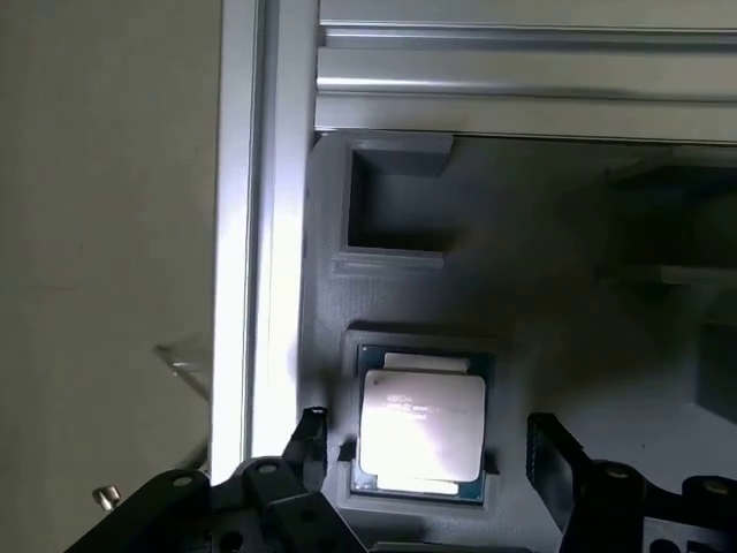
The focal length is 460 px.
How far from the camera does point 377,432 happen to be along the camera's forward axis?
0.153 meters

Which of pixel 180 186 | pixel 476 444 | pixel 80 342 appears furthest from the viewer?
pixel 80 342

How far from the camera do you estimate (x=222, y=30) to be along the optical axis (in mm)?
169

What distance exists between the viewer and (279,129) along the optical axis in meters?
0.170

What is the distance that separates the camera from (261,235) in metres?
0.176

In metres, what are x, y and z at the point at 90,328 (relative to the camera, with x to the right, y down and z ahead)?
(-0.570, 0.097, 0.922)

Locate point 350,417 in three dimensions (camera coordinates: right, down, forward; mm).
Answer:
(-6, 50, 167)

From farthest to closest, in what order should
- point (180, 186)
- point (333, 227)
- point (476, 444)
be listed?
point (180, 186), point (476, 444), point (333, 227)

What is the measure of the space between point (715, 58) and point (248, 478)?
0.664 ft

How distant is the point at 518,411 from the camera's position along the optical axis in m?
0.164

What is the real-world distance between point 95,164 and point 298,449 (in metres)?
0.975

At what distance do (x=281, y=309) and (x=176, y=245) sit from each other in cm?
79.3

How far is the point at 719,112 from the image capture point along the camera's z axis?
0.160 metres

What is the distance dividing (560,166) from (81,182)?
38.96 inches

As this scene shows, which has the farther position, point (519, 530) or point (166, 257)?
point (166, 257)

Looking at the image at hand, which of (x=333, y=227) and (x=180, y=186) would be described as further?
(x=180, y=186)

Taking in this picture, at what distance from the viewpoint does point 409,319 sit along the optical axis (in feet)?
0.539

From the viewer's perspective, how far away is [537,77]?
0.535 ft

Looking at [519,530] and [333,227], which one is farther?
[519,530]

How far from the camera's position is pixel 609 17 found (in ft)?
0.527

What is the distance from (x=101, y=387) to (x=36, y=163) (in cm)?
47.7

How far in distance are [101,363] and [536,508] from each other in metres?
0.979

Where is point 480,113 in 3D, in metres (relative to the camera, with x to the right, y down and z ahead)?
(0.041, -0.061, 0.164)
